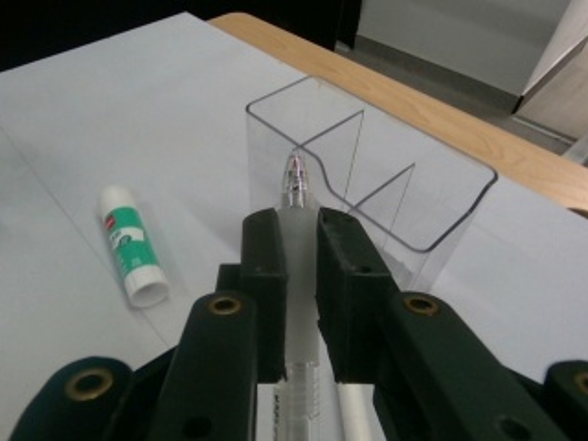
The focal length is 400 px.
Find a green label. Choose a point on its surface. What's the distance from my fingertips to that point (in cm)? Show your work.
Where the fingertips would meet: at (293, 243), depth ~ 11.2 cm
Green label: at (131, 247), depth ~ 26.0 cm
Ahead = object depth - fingertip depth = 26.0 - 11.2 = 14.8 cm
Right of the fingertips ~ -9.4 cm
Down from the fingertips ~ 1.1 cm
Distance = sqrt(ahead**2 + right**2 + down**2) = sqrt(14.8**2 + (-9.4)**2 + 1.1**2) = 17.6 cm
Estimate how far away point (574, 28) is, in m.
1.515
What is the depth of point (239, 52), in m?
0.494
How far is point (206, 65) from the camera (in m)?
0.472
